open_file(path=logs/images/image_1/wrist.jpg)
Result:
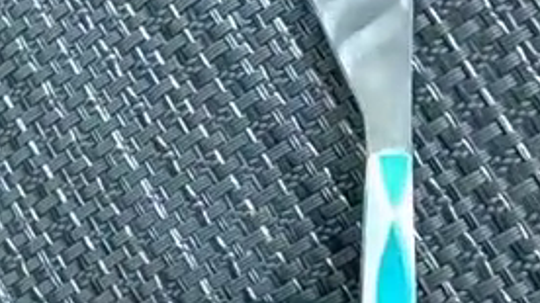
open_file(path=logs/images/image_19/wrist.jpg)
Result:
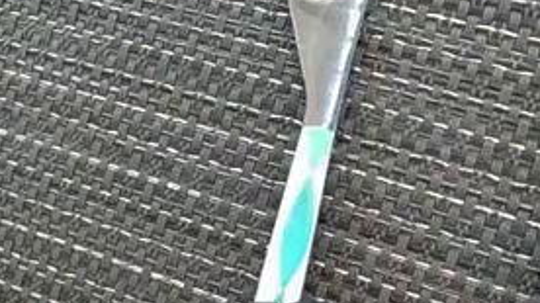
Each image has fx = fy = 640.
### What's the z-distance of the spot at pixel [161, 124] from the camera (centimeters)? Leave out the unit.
15.0

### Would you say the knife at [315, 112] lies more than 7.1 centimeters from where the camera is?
yes

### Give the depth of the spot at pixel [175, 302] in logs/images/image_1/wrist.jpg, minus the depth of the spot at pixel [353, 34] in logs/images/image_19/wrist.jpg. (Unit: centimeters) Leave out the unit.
-3.3

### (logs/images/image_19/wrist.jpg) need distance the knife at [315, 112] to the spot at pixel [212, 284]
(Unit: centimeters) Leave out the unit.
4.5

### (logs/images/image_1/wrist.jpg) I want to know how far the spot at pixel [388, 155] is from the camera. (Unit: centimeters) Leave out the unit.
10.5

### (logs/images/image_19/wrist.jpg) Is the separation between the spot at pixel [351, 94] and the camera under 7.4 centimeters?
no

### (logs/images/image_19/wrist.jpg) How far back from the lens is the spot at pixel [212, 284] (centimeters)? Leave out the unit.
14.3

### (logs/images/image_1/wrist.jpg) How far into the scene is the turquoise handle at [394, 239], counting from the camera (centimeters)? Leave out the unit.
10.3

